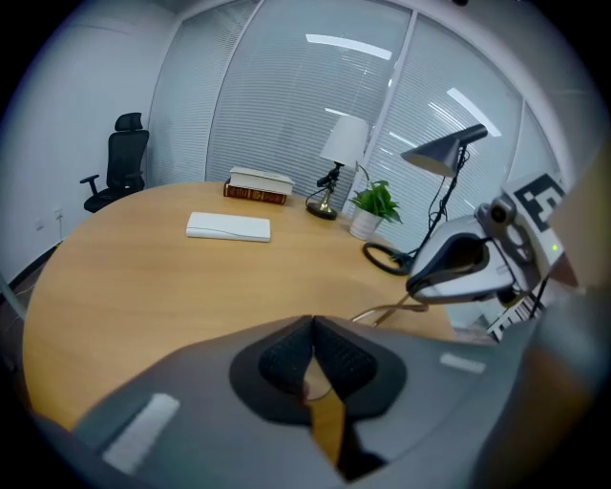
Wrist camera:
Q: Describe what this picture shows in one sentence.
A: A fisheye view from a gripper shows a rounded wooden table with books, a white box-like object, two lamps and a potted plant, with a chair and glass panels with blinds behind it and another gripper-like device on the right.
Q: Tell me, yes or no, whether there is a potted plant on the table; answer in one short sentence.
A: Yes, there is a potted plant on the table.
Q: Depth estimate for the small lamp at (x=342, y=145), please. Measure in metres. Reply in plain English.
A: About 0.416 m from the camera.
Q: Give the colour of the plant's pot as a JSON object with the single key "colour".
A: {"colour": "white"}
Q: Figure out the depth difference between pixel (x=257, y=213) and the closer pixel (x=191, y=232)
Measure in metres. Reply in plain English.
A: 0.183 m more distance.
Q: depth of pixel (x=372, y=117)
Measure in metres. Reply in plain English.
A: I'd estimate 0.602 m.
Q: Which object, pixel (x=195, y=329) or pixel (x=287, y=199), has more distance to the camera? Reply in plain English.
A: The farther one is pixel (x=287, y=199).
